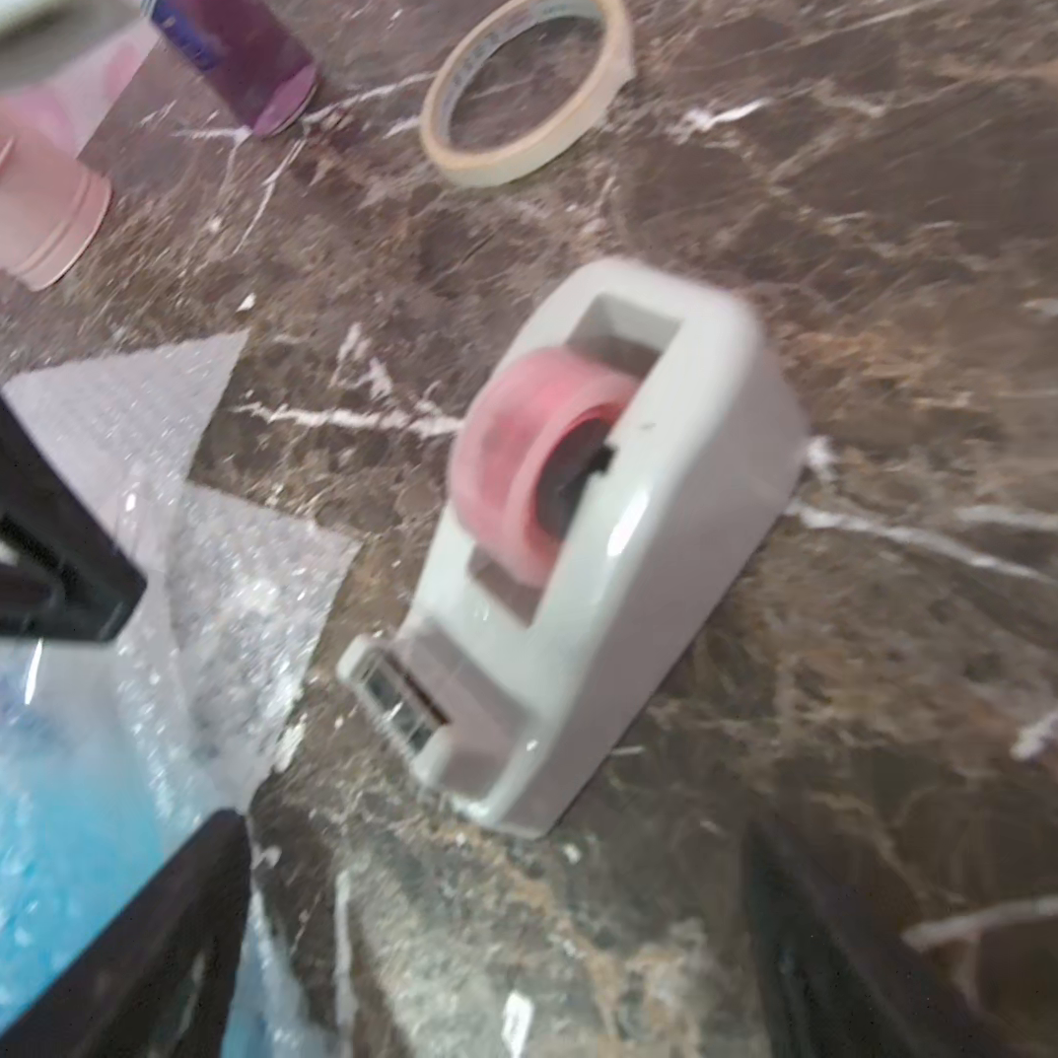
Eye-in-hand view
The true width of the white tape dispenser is 6.7 cm.
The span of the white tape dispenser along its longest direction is 10.8 cm.
